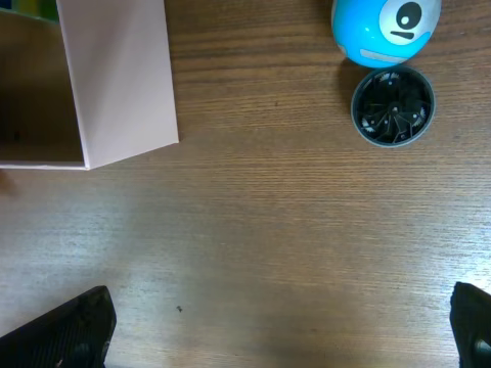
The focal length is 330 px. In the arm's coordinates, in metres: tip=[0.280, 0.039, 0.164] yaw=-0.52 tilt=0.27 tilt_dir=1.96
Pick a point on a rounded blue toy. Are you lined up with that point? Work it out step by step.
Rounded blue toy: pixel (384, 29)
Going straight down, the gripper lands at: (322, 170)
Offset right in the image ≈ 0.034 m
Offset up in the image ≈ 0.092 m
Image right, in the arm's axes = (cos(yaw), sin(yaw)) = (cos(-0.52), sin(-0.52)) = (0.868, -0.497)
Image up, in the arm's axes = (-sin(yaw), cos(yaw)) = (0.497, 0.868)
Move = offset right × image right + offset up × image up = 0.034 × (0.868, -0.497) + 0.092 × (0.497, 0.868) = (0.075, 0.063) m
Target = tip + move = (0.280, 0.039) + (0.075, 0.063) = (0.355, 0.102) m
Distance to move = √(0.075² + 0.063²) = 0.098 m
Lined up (within 0.02 m)? 0.098 ≥ 0.02, so no
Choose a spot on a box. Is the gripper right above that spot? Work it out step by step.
Box: pixel (61, 90)
Going straight down, the gripper lands at: (322, 170)
Offset right in the image ≈ -0.232 m
Offset up in the image ≈ 0.062 m
Image right, in the arm's axes = (cos(yaw), sin(yaw)) = (cos(-0.52), sin(-0.52)) = (0.868, -0.497)
Image up, in the arm's axes = (-sin(yaw), cos(yaw)) = (0.497, 0.868)
Move = offset right × image right + offset up × image up = -0.232 × (0.868, -0.497) + 0.062 × (0.497, 0.868) = (-0.171, 0.169) m
Target = tip + move = (0.280, 0.039) + (-0.171, 0.169) = (0.109, 0.208) m
Distance to move = √((-0.171)² + 0.169²) = 0.240 m
Lined up (within 0.02 m)? 0.240 ≥ 0.02, so no
